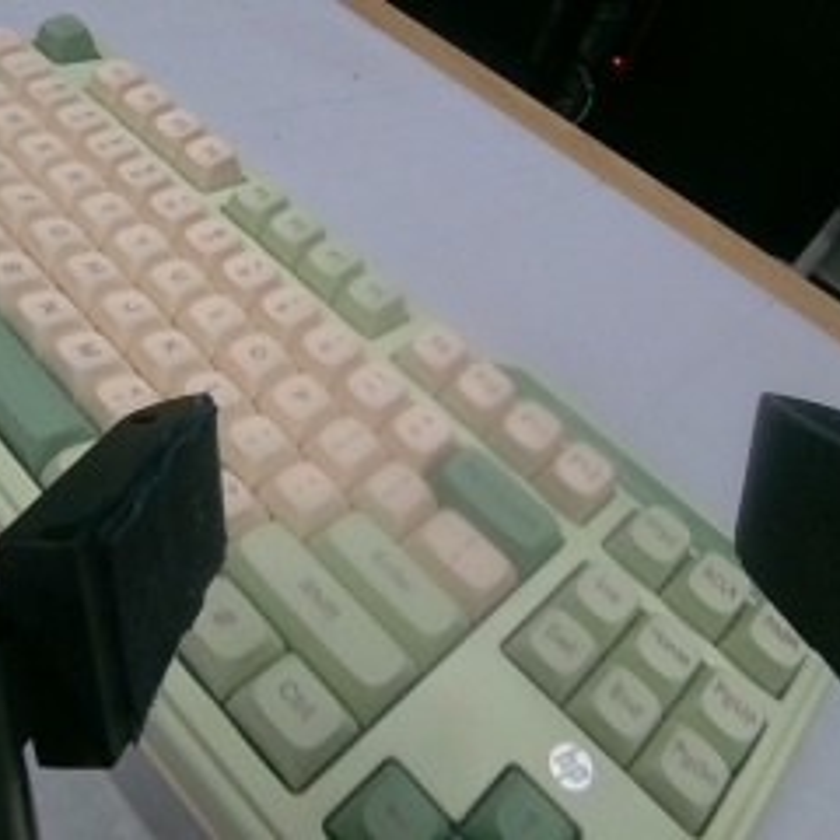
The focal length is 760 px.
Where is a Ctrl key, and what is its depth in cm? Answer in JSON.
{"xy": [285, 712], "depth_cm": 15.1}
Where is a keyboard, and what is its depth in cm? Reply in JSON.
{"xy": [491, 656], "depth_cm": 17.8}
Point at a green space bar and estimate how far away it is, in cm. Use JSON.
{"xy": [29, 411], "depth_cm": 18.2}
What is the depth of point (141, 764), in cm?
16.3
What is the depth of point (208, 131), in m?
0.277
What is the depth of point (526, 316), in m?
0.327
